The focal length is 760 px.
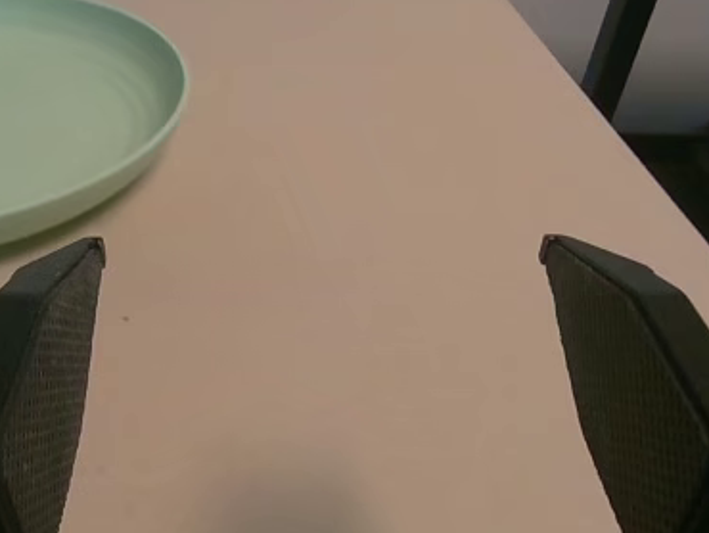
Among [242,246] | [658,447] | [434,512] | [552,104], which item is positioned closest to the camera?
[658,447]

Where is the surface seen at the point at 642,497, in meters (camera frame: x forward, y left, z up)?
(0.099, -0.035, -0.028)

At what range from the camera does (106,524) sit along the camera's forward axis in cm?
17.5

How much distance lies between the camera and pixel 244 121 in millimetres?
319

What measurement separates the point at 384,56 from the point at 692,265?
7.15 inches

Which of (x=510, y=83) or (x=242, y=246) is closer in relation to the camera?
(x=242, y=246)

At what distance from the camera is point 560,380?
9.16 inches

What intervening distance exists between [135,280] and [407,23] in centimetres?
25.4

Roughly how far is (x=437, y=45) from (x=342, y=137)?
11.7 cm

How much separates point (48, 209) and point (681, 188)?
36.54 inches

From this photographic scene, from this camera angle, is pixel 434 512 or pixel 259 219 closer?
pixel 434 512

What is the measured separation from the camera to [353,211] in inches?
11.15

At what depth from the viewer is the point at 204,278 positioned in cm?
24.3

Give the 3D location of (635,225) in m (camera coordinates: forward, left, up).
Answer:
(0.299, -0.105, 0.016)

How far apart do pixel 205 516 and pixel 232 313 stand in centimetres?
7.0

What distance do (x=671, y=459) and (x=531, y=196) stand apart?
0.222 m

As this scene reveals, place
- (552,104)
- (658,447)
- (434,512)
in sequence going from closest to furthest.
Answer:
(658,447) < (434,512) < (552,104)

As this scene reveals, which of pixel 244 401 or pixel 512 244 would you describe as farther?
pixel 512 244

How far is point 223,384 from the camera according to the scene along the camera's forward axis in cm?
21.2

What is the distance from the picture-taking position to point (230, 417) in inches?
8.05

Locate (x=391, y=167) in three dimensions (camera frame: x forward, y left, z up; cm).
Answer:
(31.0, -1.5, 4.0)

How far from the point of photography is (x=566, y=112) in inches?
14.29

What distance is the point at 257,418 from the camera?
20.6 cm
